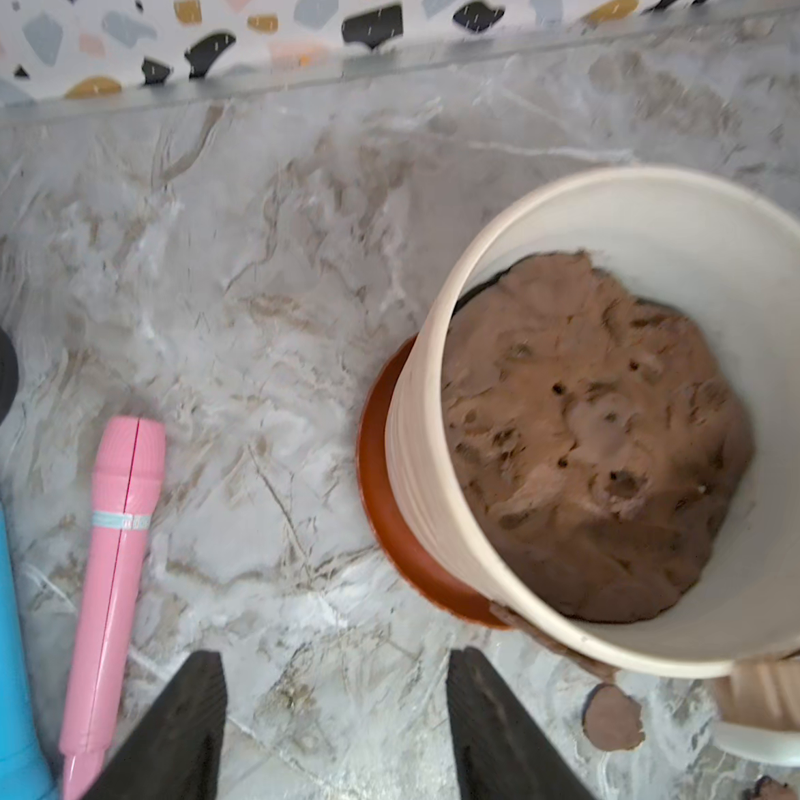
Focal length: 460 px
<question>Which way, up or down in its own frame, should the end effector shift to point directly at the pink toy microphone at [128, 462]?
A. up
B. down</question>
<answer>B</answer>
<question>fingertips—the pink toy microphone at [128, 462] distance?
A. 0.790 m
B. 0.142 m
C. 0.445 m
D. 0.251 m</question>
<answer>D</answer>
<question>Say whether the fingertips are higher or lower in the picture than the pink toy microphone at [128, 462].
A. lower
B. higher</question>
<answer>A</answer>
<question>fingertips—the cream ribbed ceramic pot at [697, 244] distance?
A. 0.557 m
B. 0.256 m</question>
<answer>B</answer>
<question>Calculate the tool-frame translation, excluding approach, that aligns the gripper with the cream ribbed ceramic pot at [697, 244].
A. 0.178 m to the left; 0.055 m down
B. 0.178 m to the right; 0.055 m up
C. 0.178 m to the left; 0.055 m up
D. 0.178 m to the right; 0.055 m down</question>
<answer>B</answer>
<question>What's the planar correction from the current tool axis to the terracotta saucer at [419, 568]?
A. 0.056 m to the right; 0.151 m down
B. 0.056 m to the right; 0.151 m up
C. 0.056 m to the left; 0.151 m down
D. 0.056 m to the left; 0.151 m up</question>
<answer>A</answer>
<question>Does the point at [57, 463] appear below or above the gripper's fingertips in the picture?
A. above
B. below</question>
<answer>A</answer>
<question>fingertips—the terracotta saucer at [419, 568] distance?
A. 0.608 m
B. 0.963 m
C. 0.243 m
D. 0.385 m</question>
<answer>C</answer>
